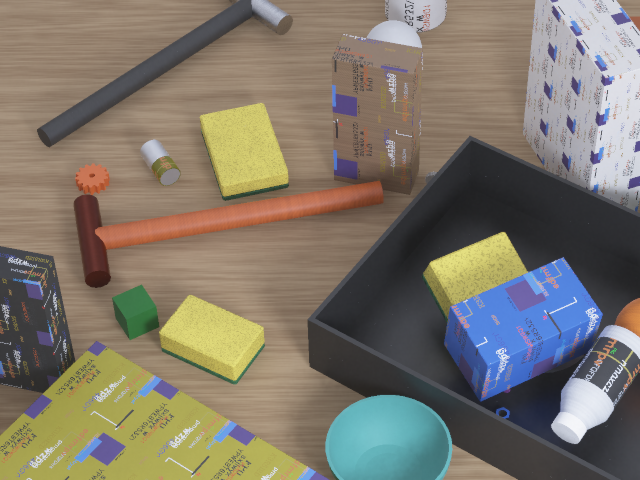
Judging from the image, how far is the box near (521, 328) from the bottle near (598, 383) in m? Reply in plain English.

The distance from the box near (521, 328) to the bottle near (598, 383) is 0.09 m.

How far away does the box near (521, 328) sit from the point where this was shot in m? Reply in plain English.

The range from the camera to the box near (521, 328) is 1.59 m.

What is the true 3D distance from the sponge near (212, 339) to the spot at (34, 477) in m? Reply in plain English.

Measured point to point, the sponge near (212, 339) and the spot at (34, 477) are 0.23 m apart.

Estimate how far from the lens the spot at (351, 298) is. I need it in m. Reply in plain English.

The estimated depth of the spot at (351, 298) from the camera is 1.70 m.

What is the depth value of the sponge near (212, 339) in m? Reply in plain English.

From the viewpoint of this photo, the sponge near (212, 339) is 1.68 m away.

Find the distance between the bottle near (598, 383) and the camera. I need it in m. Reply in plain English.

From the viewpoint of this photo, the bottle near (598, 383) is 1.57 m away.

distance camera the spot at (601, 155)
I need it in m. Reply in plain English.

The distance between the camera and the spot at (601, 155) comes out to 1.73 m.

What is the true 3D distance from the spot at (351, 298) to the spot at (555, 425) in m? Reply in plain English.

The distance separating the spot at (351, 298) and the spot at (555, 425) is roughly 0.25 m.

